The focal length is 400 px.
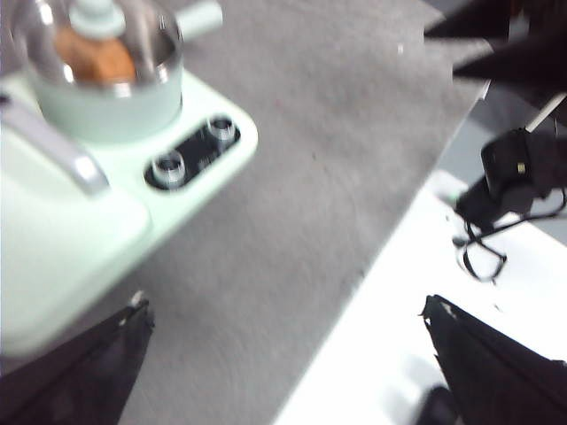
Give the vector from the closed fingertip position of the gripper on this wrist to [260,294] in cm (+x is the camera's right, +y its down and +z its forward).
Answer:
(-3.5, 6.4, 33.8)

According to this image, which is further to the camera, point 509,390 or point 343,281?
point 343,281

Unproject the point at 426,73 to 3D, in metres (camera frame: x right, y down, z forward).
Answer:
(0.247, -0.255, 0.734)

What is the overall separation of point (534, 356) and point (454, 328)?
19 millimetres

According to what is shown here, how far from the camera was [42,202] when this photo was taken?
1.181 feet

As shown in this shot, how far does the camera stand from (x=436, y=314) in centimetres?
11.2

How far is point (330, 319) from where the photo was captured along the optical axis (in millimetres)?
465

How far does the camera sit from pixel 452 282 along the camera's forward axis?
524 mm

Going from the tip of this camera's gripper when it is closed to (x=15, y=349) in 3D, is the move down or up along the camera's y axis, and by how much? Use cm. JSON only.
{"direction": "down", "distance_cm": 8.4}

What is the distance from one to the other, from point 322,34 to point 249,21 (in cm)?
13.0

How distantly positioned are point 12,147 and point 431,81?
0.645 metres

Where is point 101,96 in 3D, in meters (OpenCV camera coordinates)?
(-0.173, -0.108, 0.372)

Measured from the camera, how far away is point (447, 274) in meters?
0.529

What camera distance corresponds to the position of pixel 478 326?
98mm

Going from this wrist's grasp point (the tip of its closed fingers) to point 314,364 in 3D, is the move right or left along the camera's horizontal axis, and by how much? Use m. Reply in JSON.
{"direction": "right", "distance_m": 0.025}

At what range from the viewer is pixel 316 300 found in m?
0.472

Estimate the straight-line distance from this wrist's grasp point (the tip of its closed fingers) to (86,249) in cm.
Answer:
29.0

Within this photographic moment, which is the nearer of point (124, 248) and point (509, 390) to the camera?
point (509, 390)

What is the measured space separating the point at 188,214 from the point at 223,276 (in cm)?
8.3

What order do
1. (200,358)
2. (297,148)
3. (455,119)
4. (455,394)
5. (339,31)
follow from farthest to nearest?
(339,31)
(455,119)
(297,148)
(200,358)
(455,394)

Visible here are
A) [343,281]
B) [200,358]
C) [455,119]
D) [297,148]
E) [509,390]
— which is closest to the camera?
[509,390]

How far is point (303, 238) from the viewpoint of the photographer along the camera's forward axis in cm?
50.9

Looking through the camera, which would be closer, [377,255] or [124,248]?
[124,248]

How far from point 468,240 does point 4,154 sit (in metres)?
0.554

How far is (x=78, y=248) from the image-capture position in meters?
0.351

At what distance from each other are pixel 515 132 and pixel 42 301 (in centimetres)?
52.0

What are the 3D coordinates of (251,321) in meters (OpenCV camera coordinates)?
(-0.043, 0.120, 0.443)
